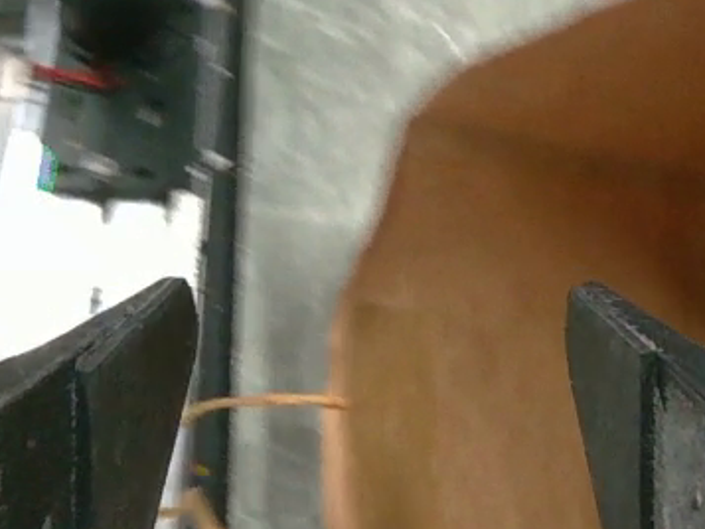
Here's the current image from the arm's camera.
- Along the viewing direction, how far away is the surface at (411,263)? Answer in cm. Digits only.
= 33.1
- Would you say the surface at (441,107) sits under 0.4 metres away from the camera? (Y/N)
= Y.
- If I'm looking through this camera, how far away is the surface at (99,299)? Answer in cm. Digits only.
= 37.4
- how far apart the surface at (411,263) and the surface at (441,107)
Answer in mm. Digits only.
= 75
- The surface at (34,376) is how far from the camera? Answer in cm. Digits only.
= 9.9
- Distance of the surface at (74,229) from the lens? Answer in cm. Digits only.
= 38.1
